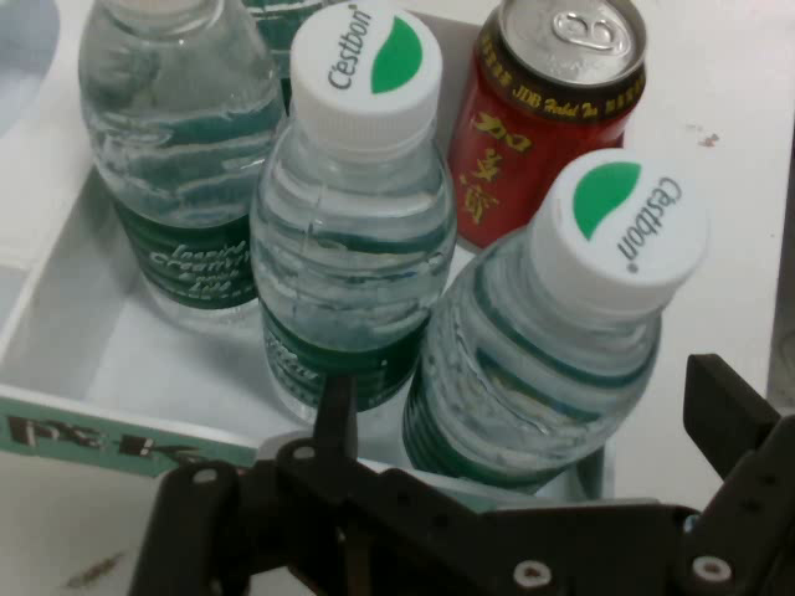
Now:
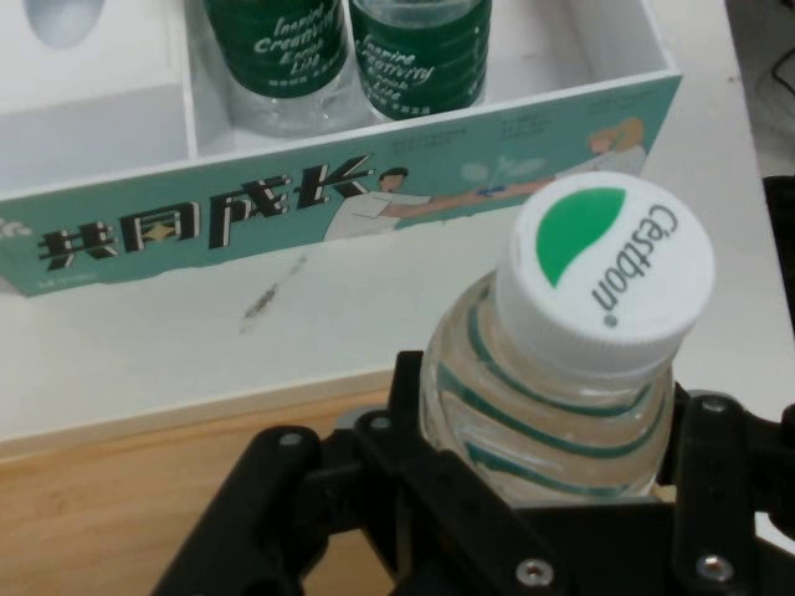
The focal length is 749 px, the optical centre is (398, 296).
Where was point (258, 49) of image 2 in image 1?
[154, 258]
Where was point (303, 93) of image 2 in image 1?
[204, 308]
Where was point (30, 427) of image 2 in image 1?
out of view
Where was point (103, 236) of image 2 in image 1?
out of view
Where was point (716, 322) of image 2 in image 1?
out of view
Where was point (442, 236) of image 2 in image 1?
hidden
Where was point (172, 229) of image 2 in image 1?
out of view
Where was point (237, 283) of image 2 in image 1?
[31, 490]
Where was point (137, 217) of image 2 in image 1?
out of view
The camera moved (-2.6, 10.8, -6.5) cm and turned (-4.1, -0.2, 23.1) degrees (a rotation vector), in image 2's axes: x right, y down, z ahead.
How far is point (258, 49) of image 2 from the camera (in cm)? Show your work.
In image 1: (154, 258)
Lens distortion: small
With the camera's turn undone = (154, 258) rotated by (4.1, 0.2, -23.1) degrees = (150, 304)
Disparity in y = 304 - 49 = 255 px
Pixels from centre = 304 - 296 = 8 px
Depth = (focal length * move down - pixels from centre * move ahead) / disparity = (749 * 10.8 - 8 * (-6.5)) / 255 = (8089.2 - (-52)) / 255 = 8141.2 / 255 = 31.9 cm
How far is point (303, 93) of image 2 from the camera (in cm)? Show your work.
In image 1: (204, 308)
Lens distortion: small
With the camera's turn undone = (204, 308) rotated by (4.1, 0.2, -23.1) degrees = (217, 330)
Disparity in y = 330 - 93 = 237 px
Pixels from centre = 330 - 296 = 34 px
Depth = (focal length * move down - pixels from centre * move ahead) / disparity = (749 * 10.8 - 34 * (-6.5)) / 237 = (8089.2 - (-221)) / 237 = 8310.2 / 237 = 35.1 cm
